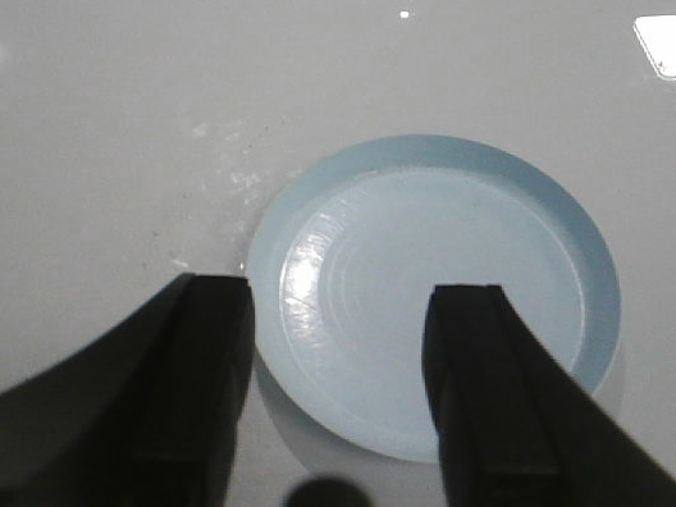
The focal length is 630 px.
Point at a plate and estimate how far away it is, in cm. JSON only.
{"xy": [398, 215], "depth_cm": 36.1}
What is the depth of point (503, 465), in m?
0.073
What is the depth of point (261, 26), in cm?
47.5
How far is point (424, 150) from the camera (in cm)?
38.6
